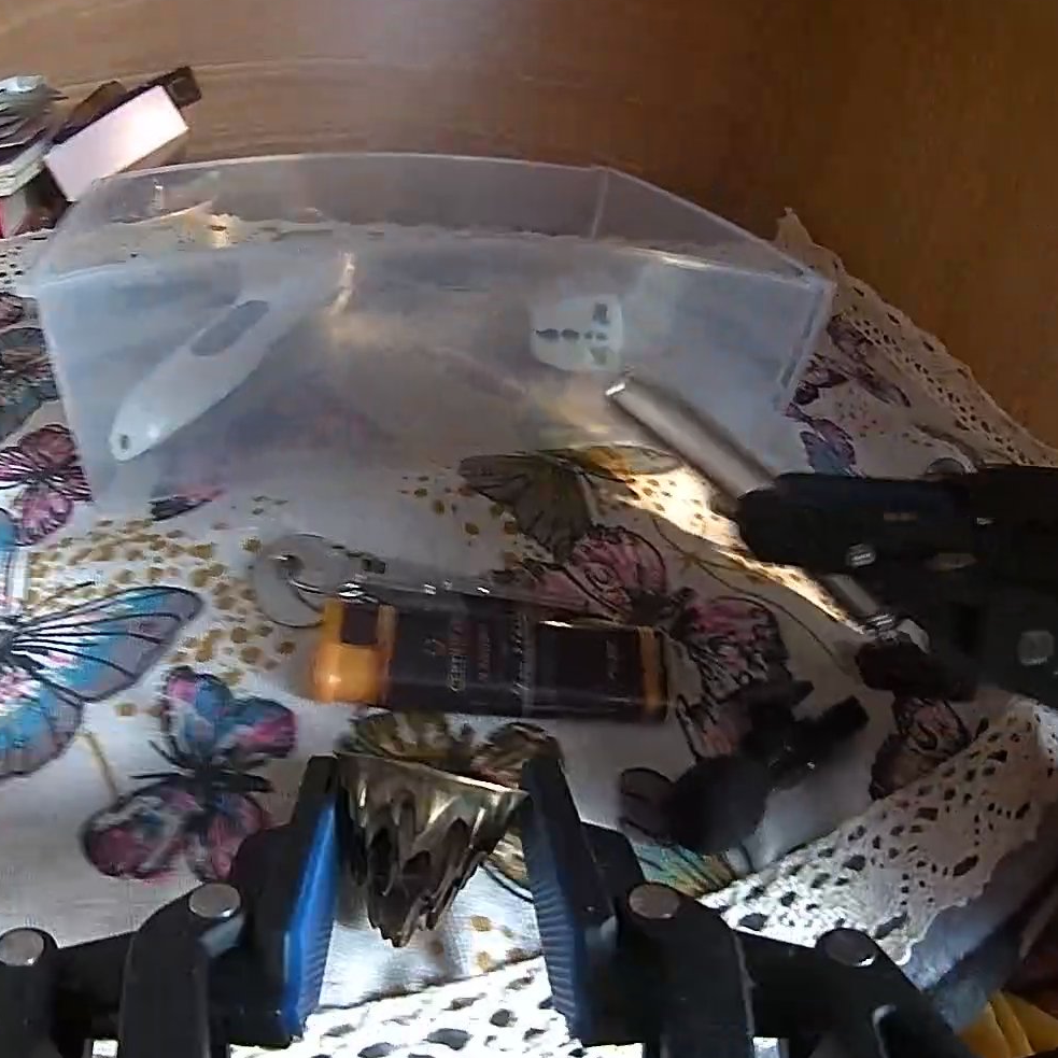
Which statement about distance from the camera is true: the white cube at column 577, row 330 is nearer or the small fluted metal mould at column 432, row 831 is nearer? the small fluted metal mould is nearer
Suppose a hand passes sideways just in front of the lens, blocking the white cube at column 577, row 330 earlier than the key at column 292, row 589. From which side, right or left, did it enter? right
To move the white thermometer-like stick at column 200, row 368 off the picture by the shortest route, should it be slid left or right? left
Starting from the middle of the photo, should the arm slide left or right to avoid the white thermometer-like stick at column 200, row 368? right
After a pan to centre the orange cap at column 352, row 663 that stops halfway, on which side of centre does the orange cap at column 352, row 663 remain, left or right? left
